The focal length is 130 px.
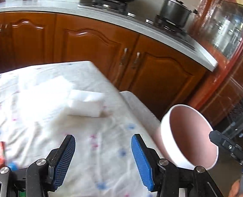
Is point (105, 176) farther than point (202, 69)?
No

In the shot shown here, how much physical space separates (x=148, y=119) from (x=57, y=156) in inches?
21.88

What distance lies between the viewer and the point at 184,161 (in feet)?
0.755

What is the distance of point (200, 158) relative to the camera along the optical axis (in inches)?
12.95

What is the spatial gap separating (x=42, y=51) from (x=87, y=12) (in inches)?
15.70

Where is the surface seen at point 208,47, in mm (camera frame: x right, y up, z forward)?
(655, 373, 763)

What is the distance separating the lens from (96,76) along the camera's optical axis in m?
0.338

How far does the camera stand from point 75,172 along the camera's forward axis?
169mm

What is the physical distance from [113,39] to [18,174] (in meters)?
0.669

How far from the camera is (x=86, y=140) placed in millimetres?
215

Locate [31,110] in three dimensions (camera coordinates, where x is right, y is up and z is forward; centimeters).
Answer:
(-17.0, -2.2, 21.2)

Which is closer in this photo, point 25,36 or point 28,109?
point 28,109

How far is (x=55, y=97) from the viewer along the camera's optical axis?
25.2cm

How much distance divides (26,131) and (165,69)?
0.702 meters

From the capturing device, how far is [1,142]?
0.113 meters

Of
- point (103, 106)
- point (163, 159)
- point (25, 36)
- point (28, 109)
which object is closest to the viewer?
point (163, 159)

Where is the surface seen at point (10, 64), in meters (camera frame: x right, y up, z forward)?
(-0.879, 0.293, 0.767)

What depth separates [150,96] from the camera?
849 mm

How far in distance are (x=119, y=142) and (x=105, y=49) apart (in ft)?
1.819

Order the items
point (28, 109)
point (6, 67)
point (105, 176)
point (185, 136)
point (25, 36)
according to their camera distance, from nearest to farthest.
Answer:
point (105, 176)
point (28, 109)
point (185, 136)
point (25, 36)
point (6, 67)

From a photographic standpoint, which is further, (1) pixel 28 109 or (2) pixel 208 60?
(2) pixel 208 60

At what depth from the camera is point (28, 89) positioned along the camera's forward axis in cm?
23.9

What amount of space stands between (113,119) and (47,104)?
0.450 feet
